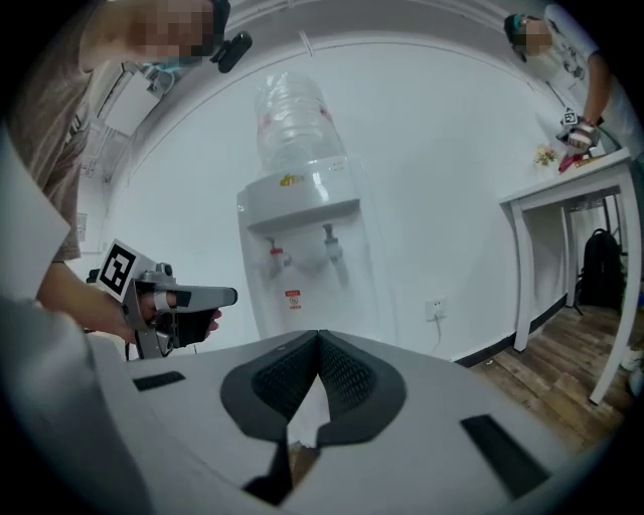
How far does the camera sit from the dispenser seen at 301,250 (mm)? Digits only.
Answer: 330
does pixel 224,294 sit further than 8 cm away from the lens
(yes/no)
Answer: Yes
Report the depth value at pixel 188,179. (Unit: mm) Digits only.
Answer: 742
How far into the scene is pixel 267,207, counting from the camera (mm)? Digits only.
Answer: 306
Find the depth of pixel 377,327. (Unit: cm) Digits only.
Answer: 28.2
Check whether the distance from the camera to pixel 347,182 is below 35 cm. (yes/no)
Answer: Yes
